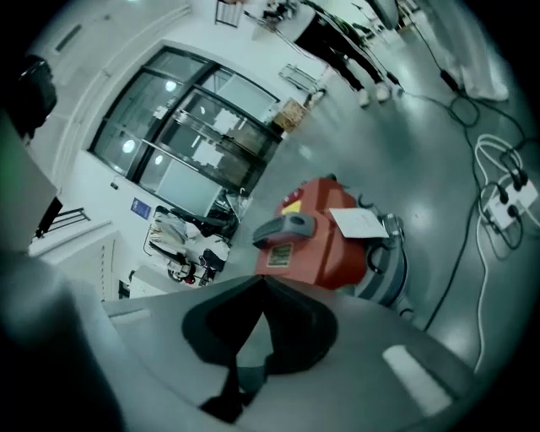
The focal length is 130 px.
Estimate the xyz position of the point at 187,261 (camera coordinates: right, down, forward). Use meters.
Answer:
(-1.540, 0.945, 2.146)

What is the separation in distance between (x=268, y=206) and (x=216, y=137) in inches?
81.21

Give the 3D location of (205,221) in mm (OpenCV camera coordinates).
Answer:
(-1137, 169, 2201)

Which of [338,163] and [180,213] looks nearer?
[338,163]

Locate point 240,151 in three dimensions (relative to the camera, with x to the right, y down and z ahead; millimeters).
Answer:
(-613, -1359, 2659)

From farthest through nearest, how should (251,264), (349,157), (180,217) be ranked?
(180,217)
(251,264)
(349,157)

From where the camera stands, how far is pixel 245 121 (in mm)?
2531

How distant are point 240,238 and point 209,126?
2.439 m

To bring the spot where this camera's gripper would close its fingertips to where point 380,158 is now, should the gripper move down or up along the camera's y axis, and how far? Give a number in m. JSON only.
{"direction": "up", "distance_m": 0.354}

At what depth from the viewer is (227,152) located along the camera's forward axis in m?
2.583

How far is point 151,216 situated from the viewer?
2.026 meters

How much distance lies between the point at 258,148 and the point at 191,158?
1.489 meters

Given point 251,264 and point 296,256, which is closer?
point 296,256

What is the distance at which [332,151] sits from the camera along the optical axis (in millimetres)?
961

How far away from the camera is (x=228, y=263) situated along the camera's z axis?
1902 millimetres

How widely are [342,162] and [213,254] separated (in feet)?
7.136

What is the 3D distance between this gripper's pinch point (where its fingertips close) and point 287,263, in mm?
103

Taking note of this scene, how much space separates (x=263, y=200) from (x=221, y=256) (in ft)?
3.904

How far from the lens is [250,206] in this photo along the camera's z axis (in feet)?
8.040

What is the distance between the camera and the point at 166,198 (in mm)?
2376

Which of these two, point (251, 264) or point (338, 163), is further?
point (251, 264)

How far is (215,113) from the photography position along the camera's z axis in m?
2.290

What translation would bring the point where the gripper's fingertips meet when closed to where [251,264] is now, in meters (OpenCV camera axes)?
(-0.167, 0.497, 1.174)

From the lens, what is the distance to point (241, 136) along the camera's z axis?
2.591m

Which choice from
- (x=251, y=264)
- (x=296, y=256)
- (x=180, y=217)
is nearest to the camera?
(x=296, y=256)

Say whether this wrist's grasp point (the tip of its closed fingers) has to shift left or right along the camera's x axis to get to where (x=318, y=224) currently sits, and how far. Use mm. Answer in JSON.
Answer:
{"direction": "right", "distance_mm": 85}

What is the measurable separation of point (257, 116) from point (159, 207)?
112.26 inches
